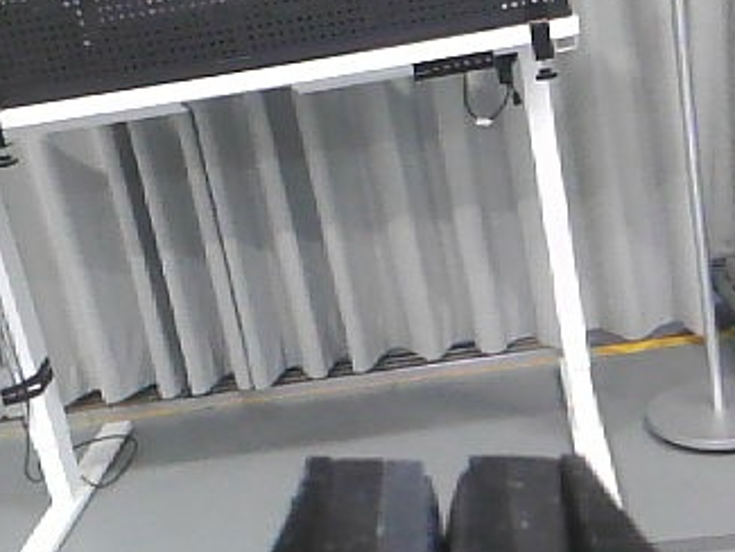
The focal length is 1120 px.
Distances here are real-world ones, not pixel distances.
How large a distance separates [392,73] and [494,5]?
190 millimetres

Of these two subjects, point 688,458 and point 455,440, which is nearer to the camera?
point 688,458

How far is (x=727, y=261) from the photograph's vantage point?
2.409 metres

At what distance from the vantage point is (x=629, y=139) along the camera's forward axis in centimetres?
243.1

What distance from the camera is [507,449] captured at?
219.2 centimetres

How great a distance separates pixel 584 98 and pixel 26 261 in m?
1.327

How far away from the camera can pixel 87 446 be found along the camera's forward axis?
2.559 meters

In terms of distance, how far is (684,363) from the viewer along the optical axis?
95.21 inches

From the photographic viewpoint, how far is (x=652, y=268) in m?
2.518

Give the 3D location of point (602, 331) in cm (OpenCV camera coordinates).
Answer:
(55.1, 13.1, 259.6)

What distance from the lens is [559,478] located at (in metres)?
0.114

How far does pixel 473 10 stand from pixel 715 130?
1.047 metres

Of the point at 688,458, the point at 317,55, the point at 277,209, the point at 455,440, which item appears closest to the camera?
the point at 317,55

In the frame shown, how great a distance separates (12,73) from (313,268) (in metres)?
0.944

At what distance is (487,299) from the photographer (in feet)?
8.372

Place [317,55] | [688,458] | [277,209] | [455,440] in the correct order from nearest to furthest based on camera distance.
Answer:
[317,55]
[688,458]
[455,440]
[277,209]

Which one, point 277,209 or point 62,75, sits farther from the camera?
point 277,209

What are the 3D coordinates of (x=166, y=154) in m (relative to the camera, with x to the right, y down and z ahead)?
(-0.443, -0.268, 2.502)

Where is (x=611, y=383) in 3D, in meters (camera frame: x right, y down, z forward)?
(0.527, 0.233, 2.396)

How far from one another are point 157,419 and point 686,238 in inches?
50.65

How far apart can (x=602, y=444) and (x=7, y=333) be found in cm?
113.1

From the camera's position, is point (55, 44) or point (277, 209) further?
point (277, 209)

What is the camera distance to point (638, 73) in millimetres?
2382
